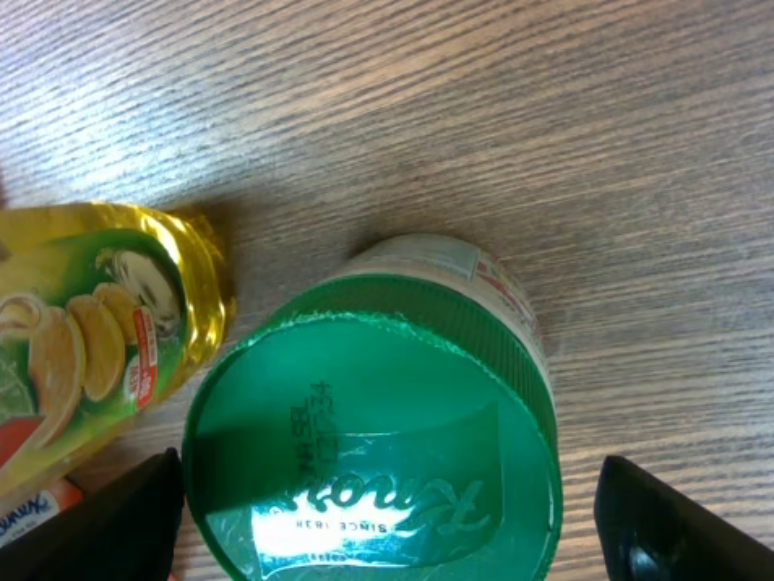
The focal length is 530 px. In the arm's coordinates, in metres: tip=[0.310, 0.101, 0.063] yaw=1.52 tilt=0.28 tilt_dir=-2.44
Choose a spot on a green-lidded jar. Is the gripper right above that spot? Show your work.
Green-lidded jar: at (369, 460)
Where the gripper would land: (387, 480)
Offset right in the image: about 0.000 m
Offset up in the image: about 0.009 m
Image right, in the arm's axes = (cos(yaw), sin(yaw)) = (cos(1.52), sin(1.52)) = (0.051, 0.999)
Image up, in the arm's axes = (-sin(yaw), cos(yaw)) = (-0.999, 0.051)
Move = offset right * image right + offset up * image up = 0.000 * (0.051, 0.999) + 0.009 * (-0.999, 0.051) = (-0.009, 0.000) m
Target = tip + move = (0.310, 0.101) + (-0.009, 0.000) = (0.301, 0.101) m
Length of the move = sqrt((-0.009)^2 + 0.000^2) = 0.009 m
Lined up (within 0.02 m)? 0.009 < 0.02, so yes
